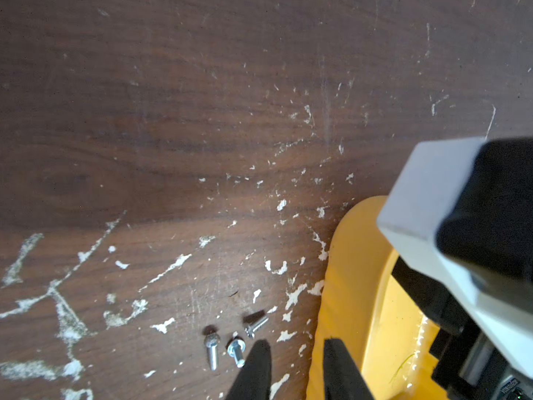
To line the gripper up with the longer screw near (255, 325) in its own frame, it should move 3 centimetres left and 5 centimetres down.
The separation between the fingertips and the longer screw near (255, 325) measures 8 centimetres.
